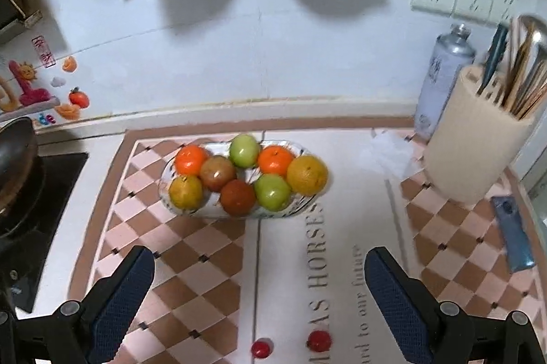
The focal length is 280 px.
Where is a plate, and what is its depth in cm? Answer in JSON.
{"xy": [210, 210], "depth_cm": 46.4}
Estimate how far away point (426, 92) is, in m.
0.462
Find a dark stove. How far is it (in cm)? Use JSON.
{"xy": [35, 234], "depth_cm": 46.7}
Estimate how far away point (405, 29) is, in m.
0.415
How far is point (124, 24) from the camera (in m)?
0.430
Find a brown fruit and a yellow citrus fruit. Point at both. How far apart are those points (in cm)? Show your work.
Brown fruit: at (218, 171), depth ≈ 44.4 cm
Yellow citrus fruit: at (307, 176), depth ≈ 40.4 cm
Offset in the image plane ≈ 13.3 cm
Depth offset = 44.4 − 40.4 = 4.0 cm
Straight-line distance = √(offset in the image plane² + depth offset²) = √(13.3² + 4.0²) = 13.9 cm
